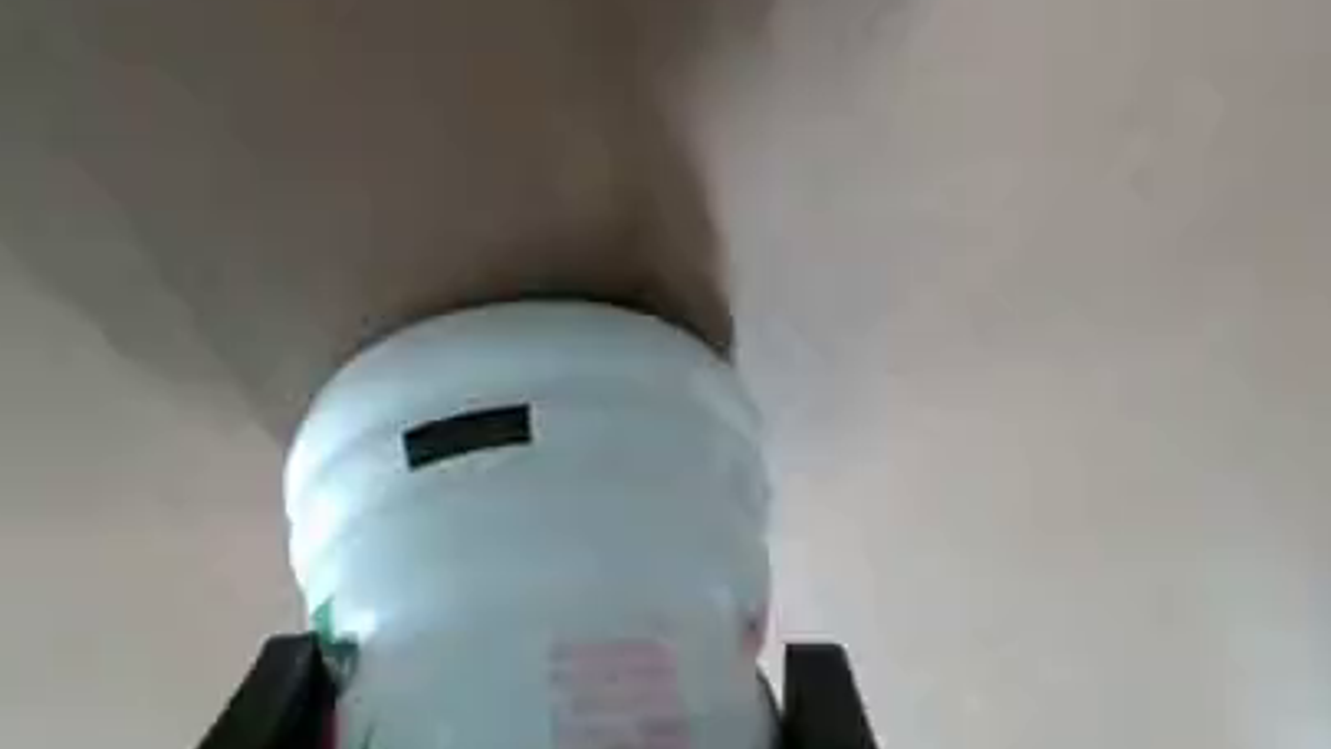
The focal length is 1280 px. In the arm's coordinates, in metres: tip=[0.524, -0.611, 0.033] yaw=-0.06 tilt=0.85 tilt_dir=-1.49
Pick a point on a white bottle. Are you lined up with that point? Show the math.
White bottle: pixel (527, 484)
Where the gripper would land if it went straight down: (528, 425)
Gap right in the picture ≈ 0.000 m
Gap up in the picture ≈ 0.031 m (measured parallel to the ground, though from here the point appears below the landing spot)
Picture right, in the arm's axes = (cos(yaw), sin(yaw)) = (cos(-0.06), sin(-0.06)) = (0.998, -0.060)
Picture up, in the arm's axes = (-sin(yaw), cos(yaw)) = (0.060, 0.998)
Move = gap right · picture right + gap up · picture up = 0.000 · (0.998, -0.060) + 0.031 · (0.060, 0.998) = (0.002, 0.031) m
Goal = tip + move = (0.524, -0.611) + (0.002, 0.031) = (0.526, -0.580) m
Length of the move = √(0.002² + 0.031²) = 0.031 m
Lined up (within 0.02 m)? 0.031 ≥ 0.02, so no
